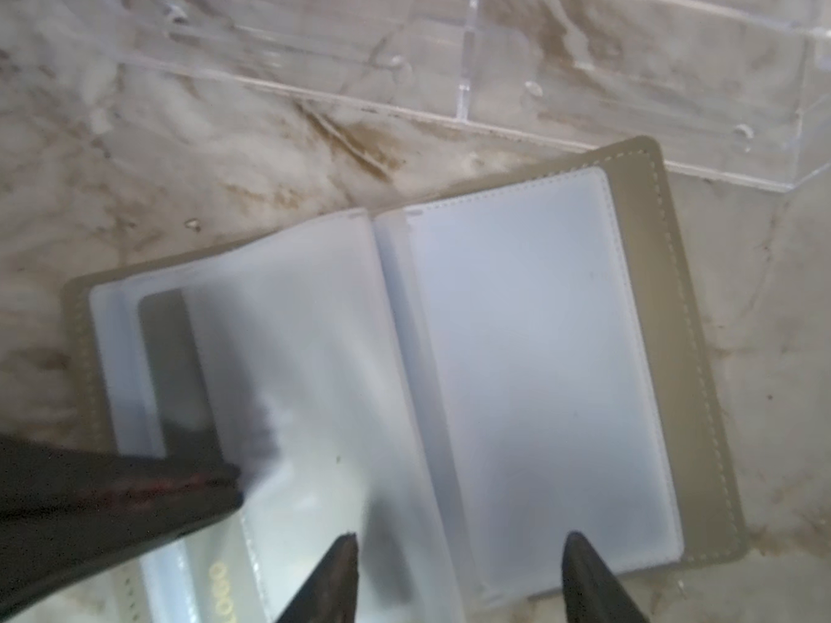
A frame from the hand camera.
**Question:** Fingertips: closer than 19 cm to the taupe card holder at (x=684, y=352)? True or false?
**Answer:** True.

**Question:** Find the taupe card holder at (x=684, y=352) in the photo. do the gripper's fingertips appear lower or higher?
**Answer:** Lower.

